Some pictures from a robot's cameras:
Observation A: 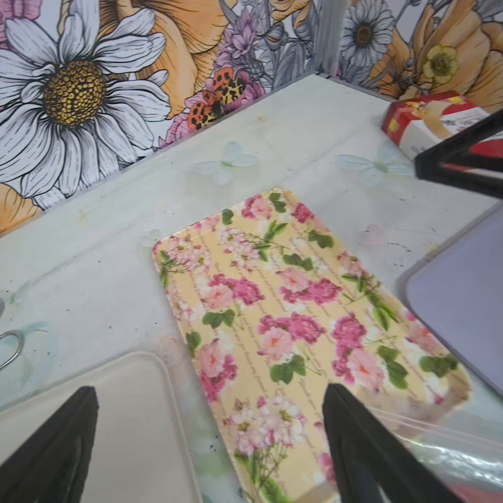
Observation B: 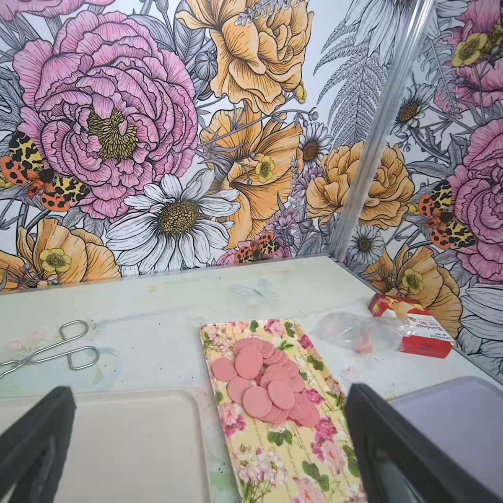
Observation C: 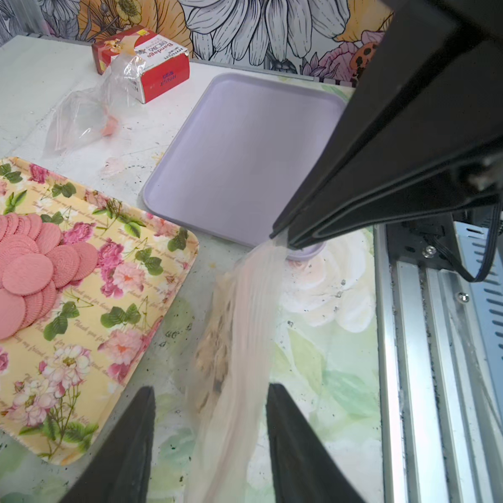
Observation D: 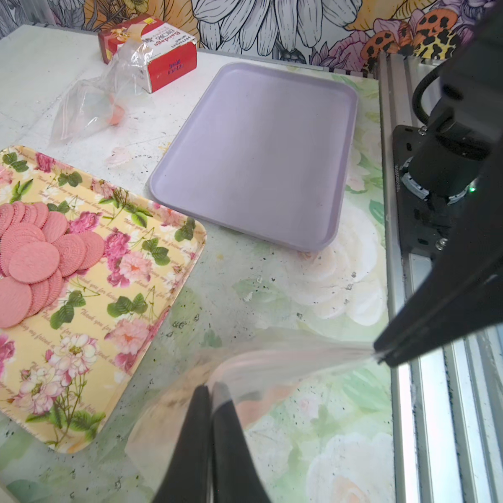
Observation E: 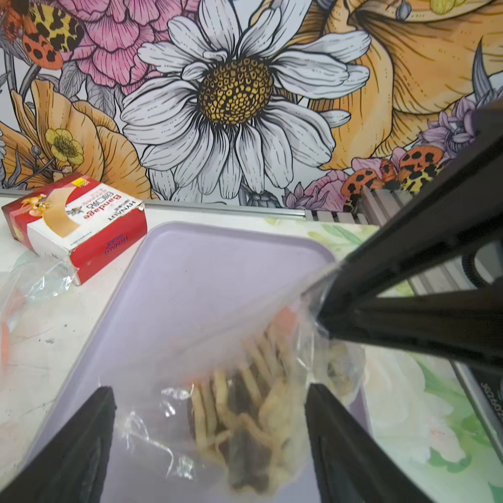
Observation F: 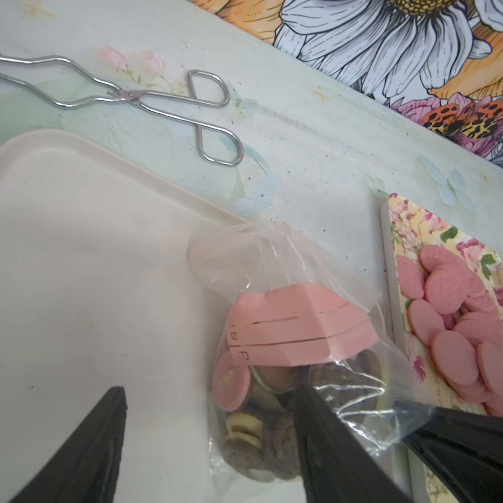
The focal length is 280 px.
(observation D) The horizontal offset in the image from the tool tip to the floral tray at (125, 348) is 7.8 cm to the left.
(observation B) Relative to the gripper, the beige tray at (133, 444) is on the left.
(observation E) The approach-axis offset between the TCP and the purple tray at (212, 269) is 20.9 cm.
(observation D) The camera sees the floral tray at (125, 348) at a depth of 25.0 cm.
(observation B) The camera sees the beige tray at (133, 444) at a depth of 36.2 cm.
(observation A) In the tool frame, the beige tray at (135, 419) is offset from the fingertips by 7.4 cm to the left, 17.4 cm down and 10.6 cm forward.
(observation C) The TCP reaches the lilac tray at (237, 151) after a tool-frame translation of 3.4 cm to the right, 1.6 cm up and 34.6 cm forward.
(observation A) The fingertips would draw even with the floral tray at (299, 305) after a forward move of 18.9 cm.
